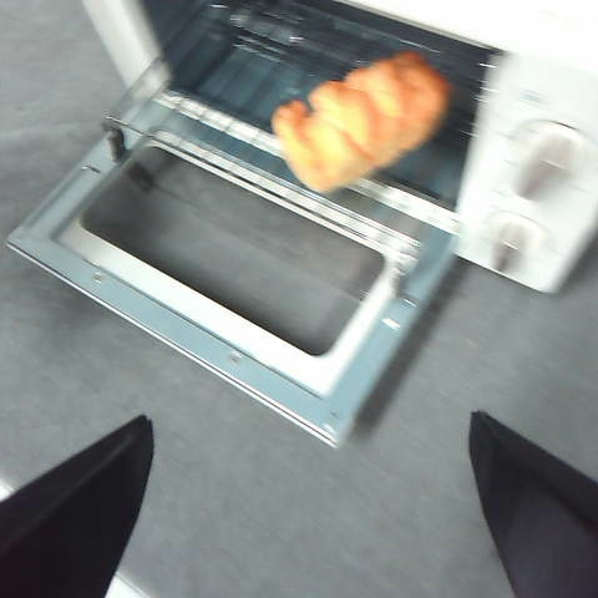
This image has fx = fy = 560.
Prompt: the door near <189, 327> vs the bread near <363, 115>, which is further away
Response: door

